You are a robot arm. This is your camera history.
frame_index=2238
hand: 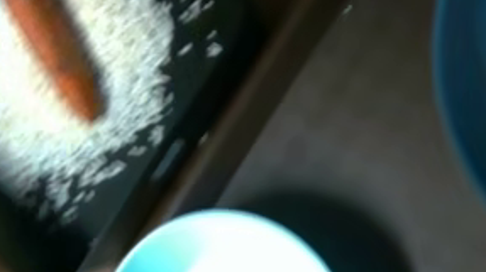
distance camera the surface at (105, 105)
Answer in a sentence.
I'd estimate 12.5 inches.
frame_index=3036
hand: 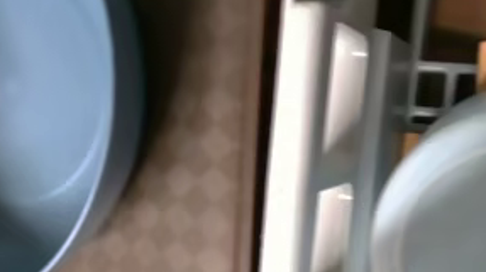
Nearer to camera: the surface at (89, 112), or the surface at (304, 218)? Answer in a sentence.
That's the surface at (304, 218).
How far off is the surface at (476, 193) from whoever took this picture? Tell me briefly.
Roughly 3.8 inches from the viewpoint.
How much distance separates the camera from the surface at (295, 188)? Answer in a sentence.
It's 4.8 inches away.
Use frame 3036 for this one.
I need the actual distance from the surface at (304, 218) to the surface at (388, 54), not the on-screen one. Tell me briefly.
Roughly 2.3 inches.
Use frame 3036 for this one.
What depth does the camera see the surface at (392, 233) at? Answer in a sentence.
It's roughly 4.1 inches from the lens.
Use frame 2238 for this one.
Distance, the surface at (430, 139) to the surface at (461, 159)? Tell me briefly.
2.1 inches
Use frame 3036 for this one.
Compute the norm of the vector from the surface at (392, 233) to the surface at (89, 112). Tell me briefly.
About 7.8 inches, straight-line.
